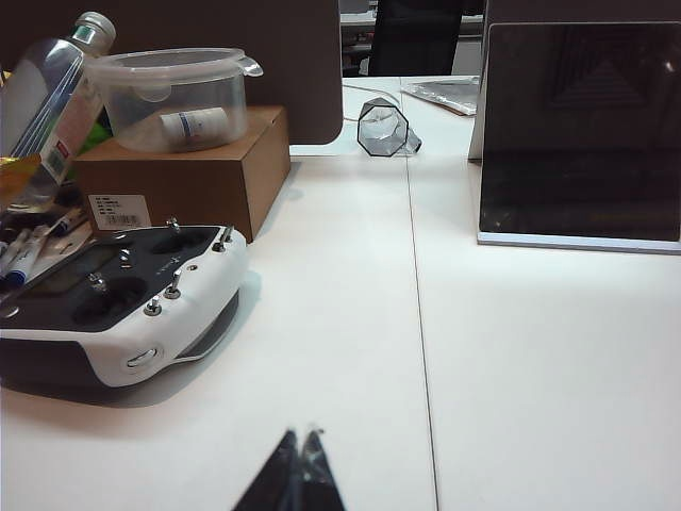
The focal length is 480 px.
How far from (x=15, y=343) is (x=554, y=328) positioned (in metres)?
0.378

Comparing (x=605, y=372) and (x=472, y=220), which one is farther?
(x=472, y=220)

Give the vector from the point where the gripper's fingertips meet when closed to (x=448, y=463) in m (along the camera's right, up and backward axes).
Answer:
(0.069, -0.075, -0.164)

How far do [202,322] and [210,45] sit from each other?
0.447 m

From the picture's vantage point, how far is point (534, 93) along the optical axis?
1.666 ft

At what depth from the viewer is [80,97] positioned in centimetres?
50.2

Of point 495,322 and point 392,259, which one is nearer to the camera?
point 495,322

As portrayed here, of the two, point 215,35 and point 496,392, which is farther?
point 215,35

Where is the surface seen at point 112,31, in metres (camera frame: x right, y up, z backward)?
(-0.273, 0.262, -0.559)

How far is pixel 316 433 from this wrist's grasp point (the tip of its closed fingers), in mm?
195

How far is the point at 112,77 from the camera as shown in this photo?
452 millimetres

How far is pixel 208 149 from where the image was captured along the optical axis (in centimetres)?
49.7

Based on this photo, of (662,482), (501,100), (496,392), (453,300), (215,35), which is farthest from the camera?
(215,35)

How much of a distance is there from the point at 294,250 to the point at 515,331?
23.1cm

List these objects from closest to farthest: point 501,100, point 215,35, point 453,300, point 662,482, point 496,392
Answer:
point 662,482 → point 496,392 → point 453,300 → point 501,100 → point 215,35

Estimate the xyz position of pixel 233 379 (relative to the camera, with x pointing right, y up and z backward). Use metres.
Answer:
(-0.081, -0.086, -0.340)

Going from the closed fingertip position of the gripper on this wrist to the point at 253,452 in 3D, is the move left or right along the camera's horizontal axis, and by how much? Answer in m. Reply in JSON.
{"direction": "left", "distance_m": 0.045}

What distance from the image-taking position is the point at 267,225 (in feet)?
1.810

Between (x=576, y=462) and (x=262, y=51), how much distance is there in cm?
59.0

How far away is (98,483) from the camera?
10.78 inches

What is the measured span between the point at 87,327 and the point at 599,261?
0.435 m

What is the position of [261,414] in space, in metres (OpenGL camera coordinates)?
(-0.056, -0.102, -0.312)

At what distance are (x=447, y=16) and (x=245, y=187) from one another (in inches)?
86.49

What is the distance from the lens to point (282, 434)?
298mm

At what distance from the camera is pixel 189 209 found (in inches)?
19.55

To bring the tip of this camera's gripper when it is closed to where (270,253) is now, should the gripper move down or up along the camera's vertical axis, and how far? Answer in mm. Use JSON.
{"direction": "up", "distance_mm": 48}

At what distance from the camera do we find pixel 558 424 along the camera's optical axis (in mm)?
299
